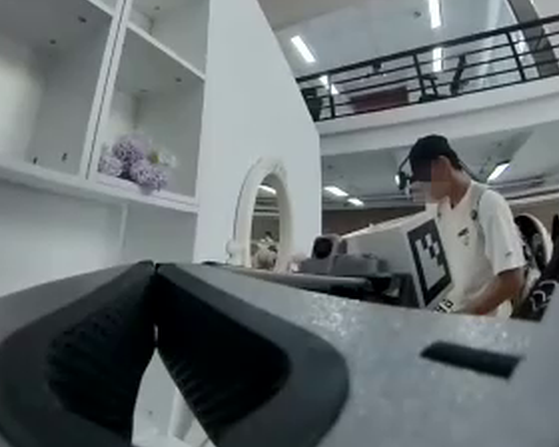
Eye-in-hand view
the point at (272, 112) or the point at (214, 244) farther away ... point at (272, 112)
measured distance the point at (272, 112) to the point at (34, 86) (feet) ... 4.5
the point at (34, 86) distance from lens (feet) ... 1.4
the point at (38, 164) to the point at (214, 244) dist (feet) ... 2.5
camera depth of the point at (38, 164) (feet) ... 1.4
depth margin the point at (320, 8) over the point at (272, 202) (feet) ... 9.9
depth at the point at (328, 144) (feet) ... 14.3
